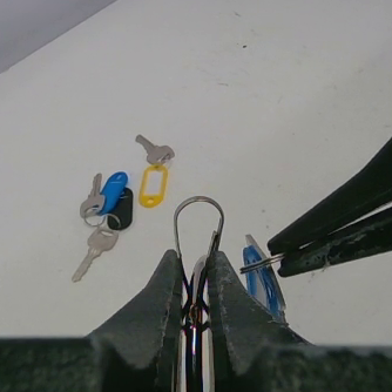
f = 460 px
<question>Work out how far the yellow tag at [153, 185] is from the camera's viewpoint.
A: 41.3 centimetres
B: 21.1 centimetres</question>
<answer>A</answer>
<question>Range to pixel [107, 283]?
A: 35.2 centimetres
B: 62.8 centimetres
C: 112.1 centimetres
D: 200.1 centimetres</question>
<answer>A</answer>
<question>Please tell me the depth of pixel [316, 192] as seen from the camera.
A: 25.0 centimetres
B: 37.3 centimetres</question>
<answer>B</answer>
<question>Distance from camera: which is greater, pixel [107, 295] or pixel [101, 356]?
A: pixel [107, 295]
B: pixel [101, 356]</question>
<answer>A</answer>
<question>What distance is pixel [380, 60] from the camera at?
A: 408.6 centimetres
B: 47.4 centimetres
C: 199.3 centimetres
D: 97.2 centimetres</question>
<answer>B</answer>
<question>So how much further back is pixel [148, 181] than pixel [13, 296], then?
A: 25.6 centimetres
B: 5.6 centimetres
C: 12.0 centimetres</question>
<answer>B</answer>
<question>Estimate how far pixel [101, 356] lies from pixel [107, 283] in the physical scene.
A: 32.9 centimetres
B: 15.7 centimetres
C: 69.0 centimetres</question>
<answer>A</answer>
